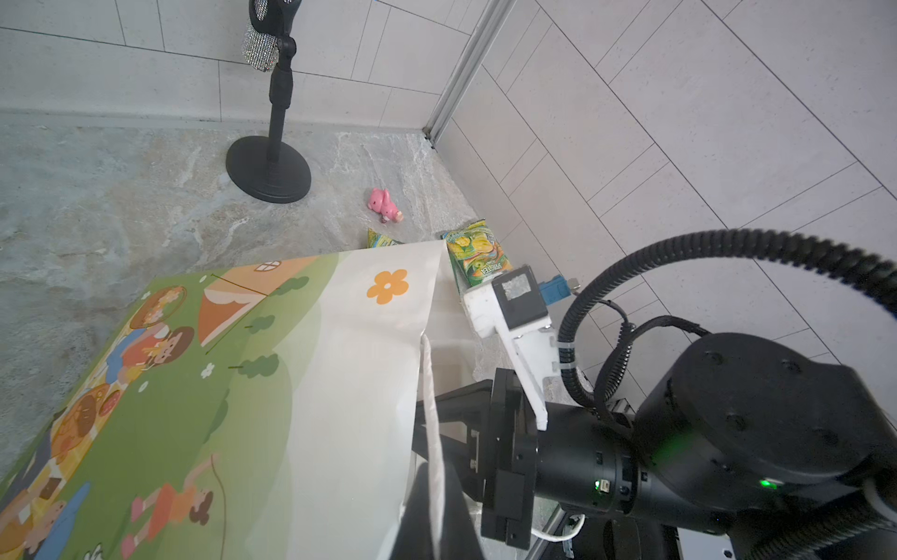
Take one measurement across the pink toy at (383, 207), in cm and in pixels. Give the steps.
Real size ≈ 5.7 cm
Edges: (373, 190), (391, 219)
Size in pixels = √((391 − 373)² + (219 − 190)²) = 34 px
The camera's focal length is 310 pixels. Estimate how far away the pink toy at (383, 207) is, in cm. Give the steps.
Distance from the camera = focal length × real size ÷ size in pixels = 310 × 5.7 ÷ 34 = 52.0 cm
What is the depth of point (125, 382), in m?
0.216
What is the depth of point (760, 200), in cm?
44.0
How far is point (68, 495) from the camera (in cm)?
18.4
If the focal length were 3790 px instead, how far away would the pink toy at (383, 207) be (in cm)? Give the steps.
Distance from the camera = focal length × real size ÷ size in pixels = 3790 × 5.7 ÷ 34 = 635.4 cm
